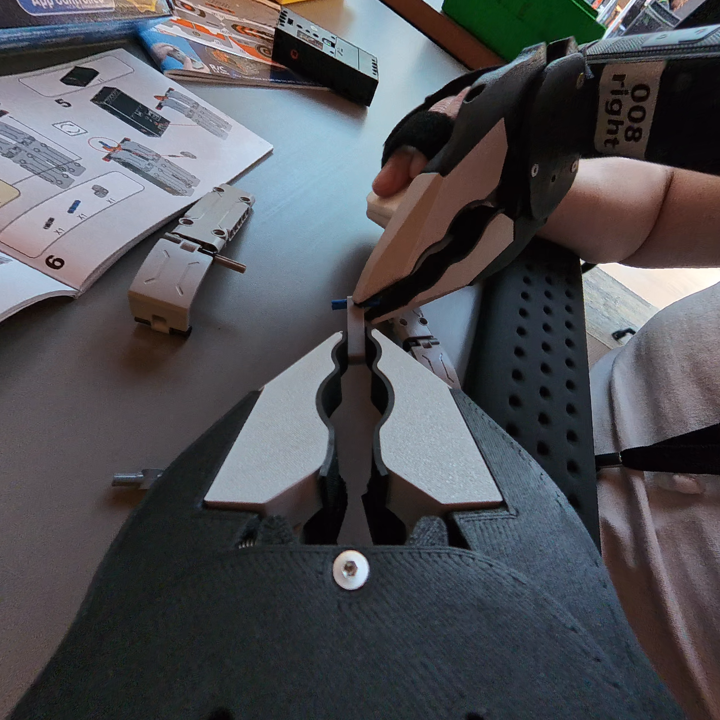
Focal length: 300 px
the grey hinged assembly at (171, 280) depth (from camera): 13.8cm
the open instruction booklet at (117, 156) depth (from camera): 18.0cm
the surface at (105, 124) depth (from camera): 18.9cm
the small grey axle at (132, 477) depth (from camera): 11.7cm
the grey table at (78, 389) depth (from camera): 12.8cm
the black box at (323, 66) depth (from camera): 29.9cm
